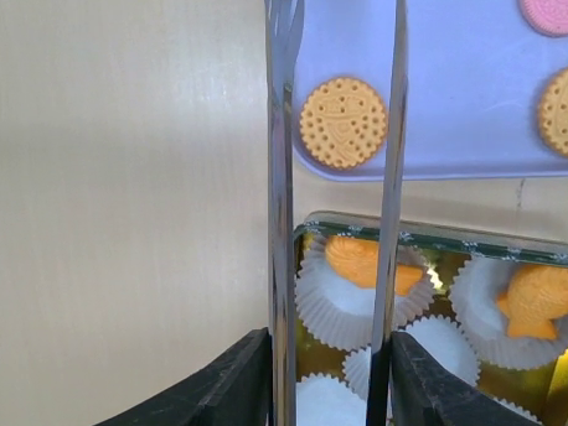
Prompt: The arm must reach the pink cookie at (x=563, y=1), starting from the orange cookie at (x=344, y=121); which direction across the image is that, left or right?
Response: right

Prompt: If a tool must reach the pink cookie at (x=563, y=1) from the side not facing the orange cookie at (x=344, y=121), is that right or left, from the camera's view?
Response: right

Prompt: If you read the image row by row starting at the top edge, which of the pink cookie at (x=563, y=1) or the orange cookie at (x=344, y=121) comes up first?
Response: the pink cookie

